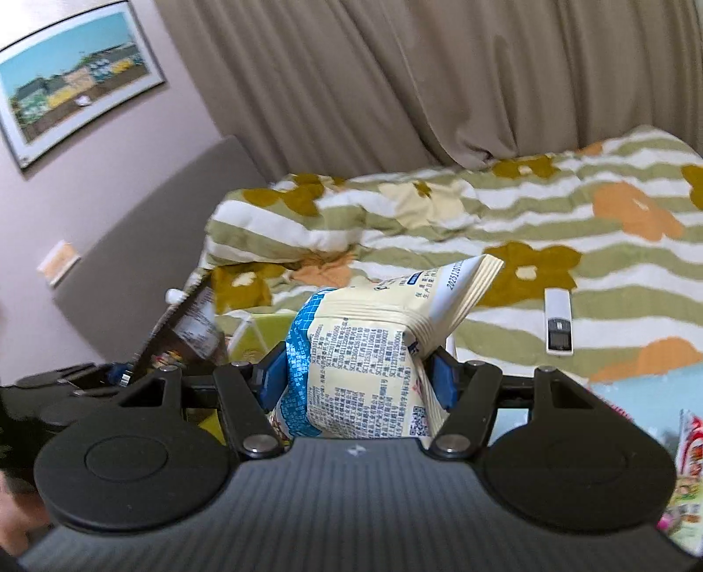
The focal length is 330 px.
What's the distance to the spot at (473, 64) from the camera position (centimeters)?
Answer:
about 89.8 cm
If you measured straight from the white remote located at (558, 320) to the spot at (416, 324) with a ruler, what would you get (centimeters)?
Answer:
about 56.9 cm
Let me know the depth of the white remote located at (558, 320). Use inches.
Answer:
about 21.2 in
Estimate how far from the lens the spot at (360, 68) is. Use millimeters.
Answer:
about 1081 mm
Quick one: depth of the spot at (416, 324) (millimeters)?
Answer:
about 113 mm
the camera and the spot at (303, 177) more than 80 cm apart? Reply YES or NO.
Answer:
YES
